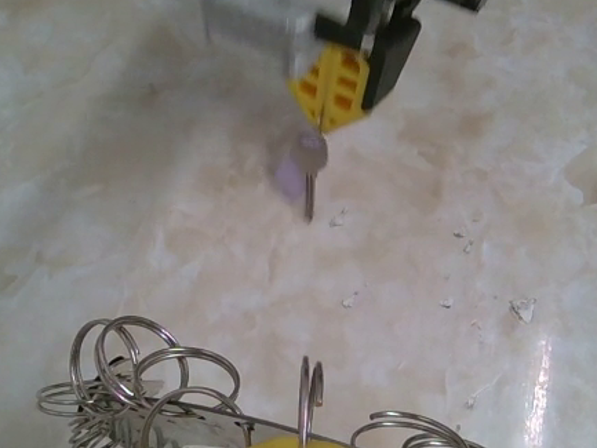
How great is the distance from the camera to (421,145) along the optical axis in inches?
13.89

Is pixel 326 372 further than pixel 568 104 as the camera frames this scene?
No

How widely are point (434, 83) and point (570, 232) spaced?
13.5 cm

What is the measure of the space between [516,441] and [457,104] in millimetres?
220

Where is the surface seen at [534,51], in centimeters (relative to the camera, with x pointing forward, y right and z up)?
(40.3, 17.1, 12.5)

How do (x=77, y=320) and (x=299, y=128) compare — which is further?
(x=299, y=128)

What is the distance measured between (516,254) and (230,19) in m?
0.214

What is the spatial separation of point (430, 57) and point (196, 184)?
193 mm

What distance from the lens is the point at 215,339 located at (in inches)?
10.96

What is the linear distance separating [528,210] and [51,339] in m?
0.281

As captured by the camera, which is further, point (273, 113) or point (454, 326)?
point (273, 113)

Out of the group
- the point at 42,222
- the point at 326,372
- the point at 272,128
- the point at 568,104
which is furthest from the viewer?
the point at 568,104

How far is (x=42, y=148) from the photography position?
0.337 m

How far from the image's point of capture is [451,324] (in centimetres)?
28.9

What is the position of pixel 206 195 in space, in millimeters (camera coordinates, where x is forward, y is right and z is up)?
(325, -55, 17)

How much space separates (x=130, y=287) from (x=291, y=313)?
0.088 m

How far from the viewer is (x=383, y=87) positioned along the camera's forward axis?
26.2 centimetres

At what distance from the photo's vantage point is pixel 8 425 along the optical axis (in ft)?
0.823

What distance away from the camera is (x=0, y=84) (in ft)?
1.187

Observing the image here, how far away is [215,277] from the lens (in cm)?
29.7

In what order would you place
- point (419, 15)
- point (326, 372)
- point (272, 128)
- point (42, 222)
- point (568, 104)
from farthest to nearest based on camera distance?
point (419, 15)
point (568, 104)
point (272, 128)
point (42, 222)
point (326, 372)

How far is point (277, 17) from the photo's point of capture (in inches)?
6.97

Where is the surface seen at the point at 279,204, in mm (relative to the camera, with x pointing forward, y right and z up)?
(324, -11, 11)
